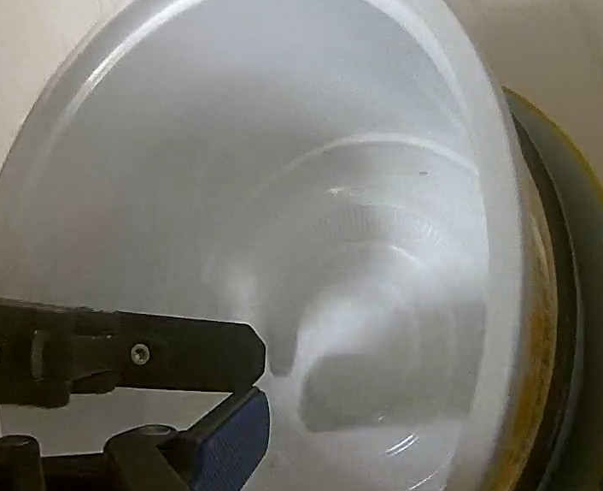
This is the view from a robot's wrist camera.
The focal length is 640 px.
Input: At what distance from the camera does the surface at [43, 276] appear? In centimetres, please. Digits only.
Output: 18.2
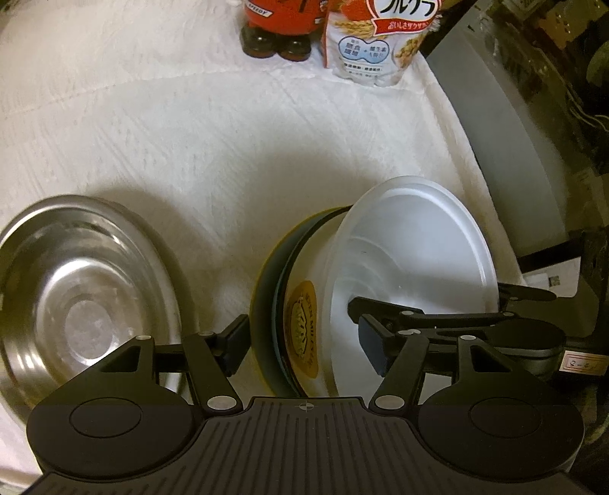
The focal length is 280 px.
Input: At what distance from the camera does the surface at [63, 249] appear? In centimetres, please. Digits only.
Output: 15.2
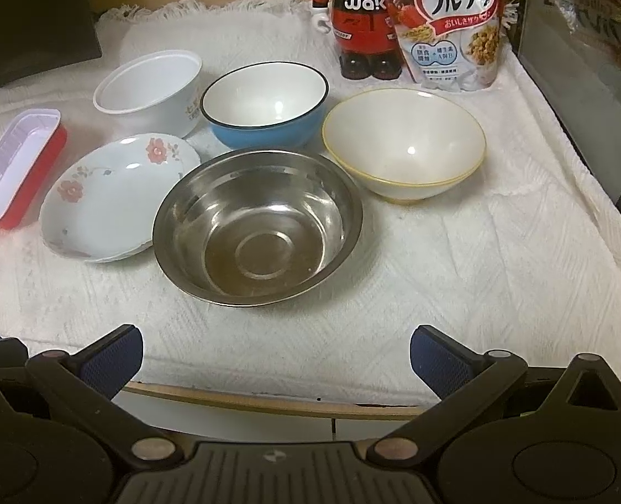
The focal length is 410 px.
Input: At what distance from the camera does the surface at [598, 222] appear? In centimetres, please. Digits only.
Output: 32.7
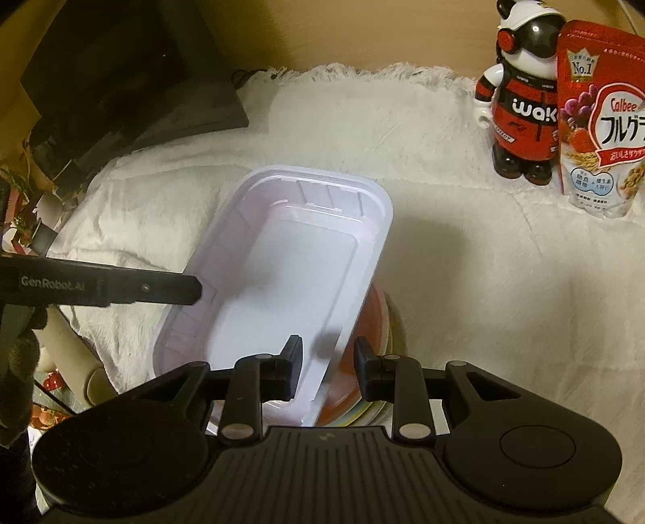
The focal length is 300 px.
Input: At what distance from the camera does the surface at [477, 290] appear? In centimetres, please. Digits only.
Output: 28.7
